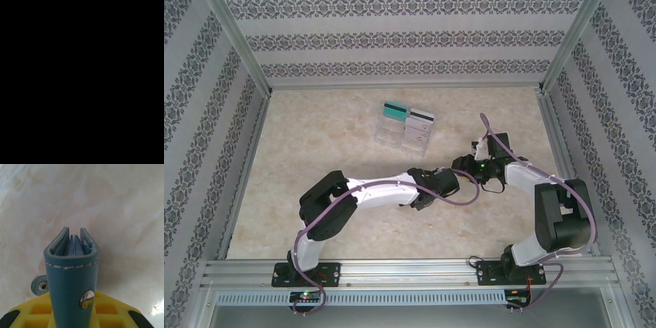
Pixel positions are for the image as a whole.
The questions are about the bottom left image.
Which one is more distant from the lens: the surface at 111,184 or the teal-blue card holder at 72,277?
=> The surface at 111,184
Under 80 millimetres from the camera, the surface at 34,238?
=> No
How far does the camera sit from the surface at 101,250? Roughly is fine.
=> 122 millimetres
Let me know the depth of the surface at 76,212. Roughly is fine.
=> 125 millimetres
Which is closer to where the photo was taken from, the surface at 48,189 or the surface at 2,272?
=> The surface at 48,189
